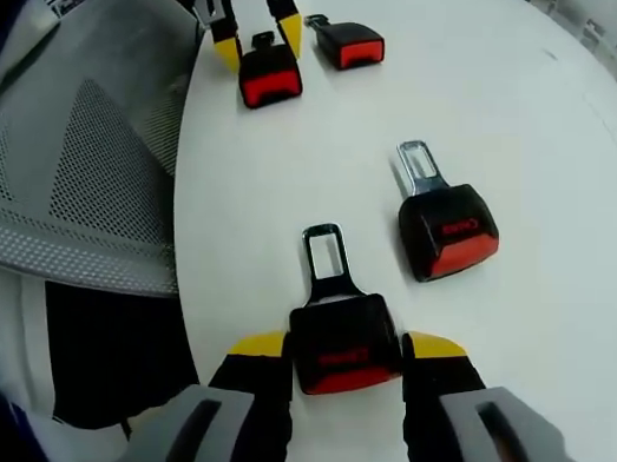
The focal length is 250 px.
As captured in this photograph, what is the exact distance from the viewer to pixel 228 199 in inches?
6.75

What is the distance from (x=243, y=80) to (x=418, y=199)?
0.163 m

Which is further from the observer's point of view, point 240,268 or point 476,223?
point 240,268

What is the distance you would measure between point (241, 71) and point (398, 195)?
16.8 centimetres

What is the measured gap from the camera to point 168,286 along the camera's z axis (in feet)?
0.508

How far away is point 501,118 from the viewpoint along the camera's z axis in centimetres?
18.0

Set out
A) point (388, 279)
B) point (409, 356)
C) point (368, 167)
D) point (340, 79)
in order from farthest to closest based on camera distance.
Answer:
1. point (340, 79)
2. point (368, 167)
3. point (388, 279)
4. point (409, 356)

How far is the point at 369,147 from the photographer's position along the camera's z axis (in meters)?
0.175

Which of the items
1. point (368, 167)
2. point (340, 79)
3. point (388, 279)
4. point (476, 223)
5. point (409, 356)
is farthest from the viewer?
point (340, 79)

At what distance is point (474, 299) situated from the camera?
127 mm

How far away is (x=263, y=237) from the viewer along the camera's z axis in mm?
158

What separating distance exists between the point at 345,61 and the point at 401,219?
0.166 meters

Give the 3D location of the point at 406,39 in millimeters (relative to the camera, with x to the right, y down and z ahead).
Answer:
(120, -256, 241)

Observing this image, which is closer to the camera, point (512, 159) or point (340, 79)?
point (512, 159)

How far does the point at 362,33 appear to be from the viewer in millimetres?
185

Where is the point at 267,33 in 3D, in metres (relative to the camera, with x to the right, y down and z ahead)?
(-0.059, -0.241, 0.234)

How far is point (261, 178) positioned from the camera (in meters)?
0.175

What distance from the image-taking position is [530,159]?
16.0 cm

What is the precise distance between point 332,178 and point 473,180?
0.109 metres

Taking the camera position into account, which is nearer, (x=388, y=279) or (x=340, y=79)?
(x=388, y=279)

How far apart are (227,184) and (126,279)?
0.325 feet

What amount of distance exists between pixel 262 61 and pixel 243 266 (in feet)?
0.559

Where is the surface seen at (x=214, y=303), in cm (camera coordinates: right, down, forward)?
(-6.1, 4.5, 14.6)
